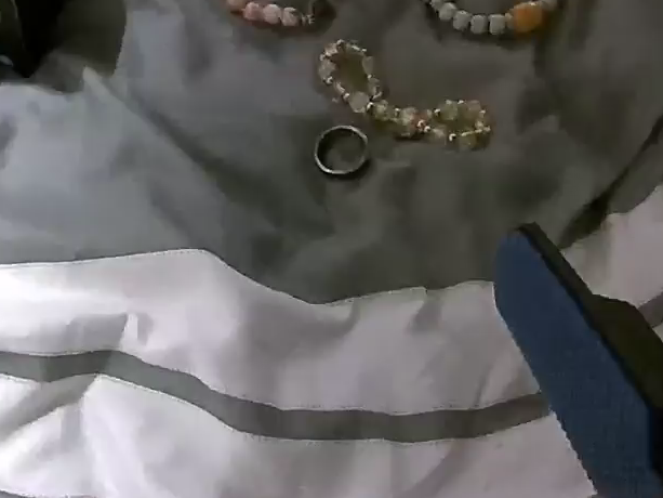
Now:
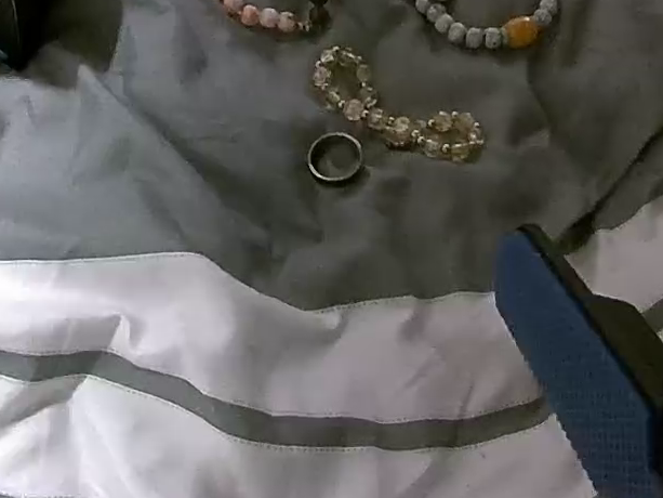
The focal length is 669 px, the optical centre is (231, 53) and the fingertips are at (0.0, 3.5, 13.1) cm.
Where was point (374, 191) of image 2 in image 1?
[383, 182]
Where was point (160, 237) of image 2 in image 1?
[168, 235]
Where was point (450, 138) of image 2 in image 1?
[457, 126]
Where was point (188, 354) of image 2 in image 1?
[197, 350]
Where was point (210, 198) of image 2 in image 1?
[217, 195]
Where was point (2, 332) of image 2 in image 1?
[11, 334]
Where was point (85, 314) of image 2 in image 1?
[94, 313]
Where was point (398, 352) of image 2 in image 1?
[410, 343]
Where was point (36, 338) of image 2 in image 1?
[45, 338]
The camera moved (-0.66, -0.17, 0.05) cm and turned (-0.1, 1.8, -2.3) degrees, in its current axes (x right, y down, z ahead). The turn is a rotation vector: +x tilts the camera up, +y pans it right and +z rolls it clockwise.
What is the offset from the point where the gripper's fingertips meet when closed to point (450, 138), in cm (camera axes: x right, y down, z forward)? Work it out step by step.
Match in image 1: (457, 126)
Lens distortion: small
Corrected for the turn = (457, 126) rotated by (0.1, -1.8, 2.3) degrees = (431, 133)
Parallax in x = 431 − 450 = -19 px
Pixels from centre = 431 − 231 = 200 px
Depth = (focal length × move right − pixels from centre × move ahead) ÷ parallax = (669 × (-0.66) − 200 × 0.05) ÷ (-19) = (-441.54 − 10) ÷ (-19) = -451.54 ÷ (-19) = 23.8 cm
Right of the camera ≈ 8.1 cm
Down from the camera ≈ 3.1 cm
From the fingertips = (right, down, depth) − fingertips = (8.1, 3.1, 23.8) − (0.0, 3.5, 13.1) = (8.1, -0.4, 10.7) cm
Between the fingers? no
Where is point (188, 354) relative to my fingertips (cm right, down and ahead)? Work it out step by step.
Match in image 1: (197, 350)
Lens distortion: significant, but it mostly cancels in the depth
Corrected for the turn = (197, 350) rotated by (0.1, -1.8, 2.3) degrees = (164, 347)
Parallax in x = 164 − 188 = -24 px
Pixels from centre = 164 − 231 = -67 px
Depth = (focal length × move right − pixels from centre × move ahead) ÷ parallax = (669 × (-0.66) − (-67) × 0.05) ÷ (-24) = (-441.54 − (-3.35)) ÷ (-24) = -438.19 ÷ (-24) = 18.3 cm
Right of the camera ≈ -1.3 cm
Down from the camera ≈ 8.9 cm
From the fingertips = (right, down, depth) − fingertips = (-1.3, 8.9, 18.3) − (0.0, 3.5, 13.1) = (-1.3, 5.4, 5.2) cm
Between the fingers? no
